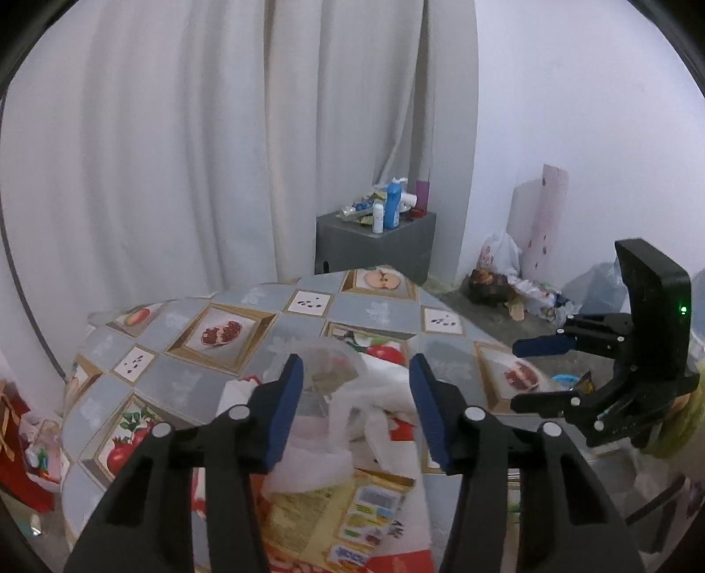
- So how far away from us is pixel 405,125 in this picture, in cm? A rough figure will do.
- Looks like 121 cm.
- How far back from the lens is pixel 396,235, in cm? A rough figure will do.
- 101 cm.
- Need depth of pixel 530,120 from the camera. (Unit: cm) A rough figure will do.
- Roughly 110 cm from the viewpoint.
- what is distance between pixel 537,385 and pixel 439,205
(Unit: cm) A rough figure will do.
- Estimated: 122 cm.
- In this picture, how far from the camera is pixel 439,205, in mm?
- About 1323 mm from the camera.
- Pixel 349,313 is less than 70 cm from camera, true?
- yes
